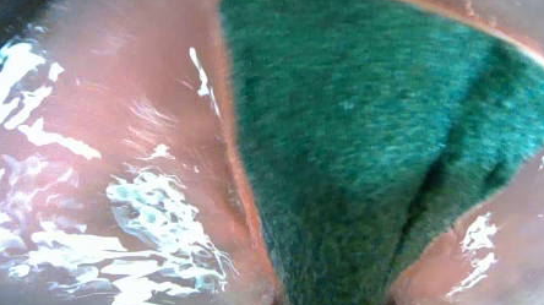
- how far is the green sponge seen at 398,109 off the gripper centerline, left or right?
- Approximately 1.4 centimeters right.
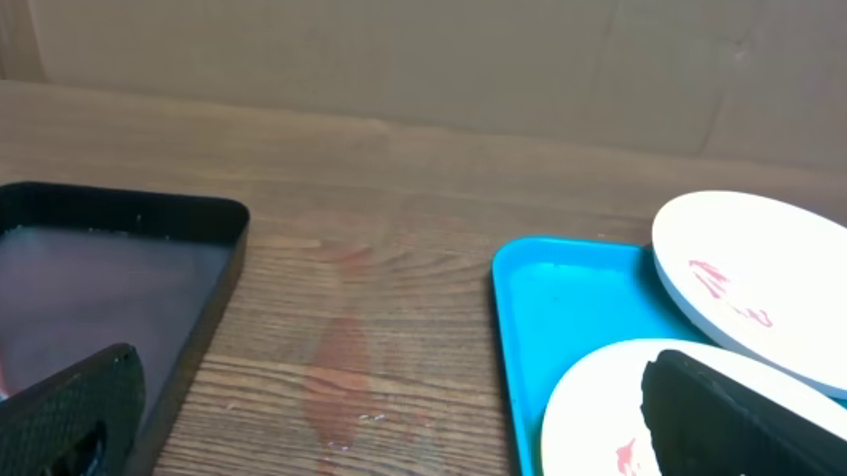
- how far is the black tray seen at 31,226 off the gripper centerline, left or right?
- Approximately 26.8 centimeters left.
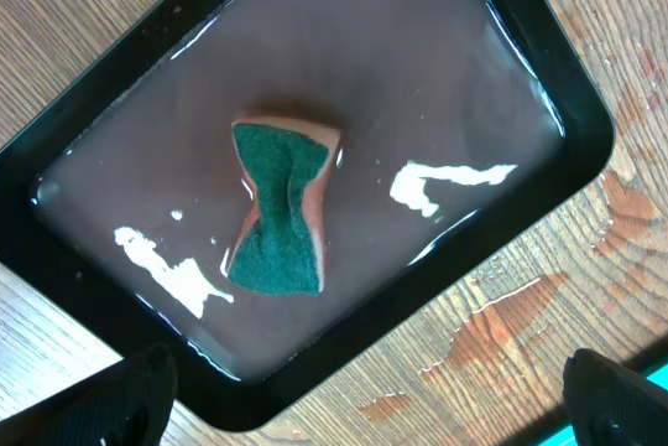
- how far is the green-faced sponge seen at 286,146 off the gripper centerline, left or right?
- Approximately 4.1 centimeters left.
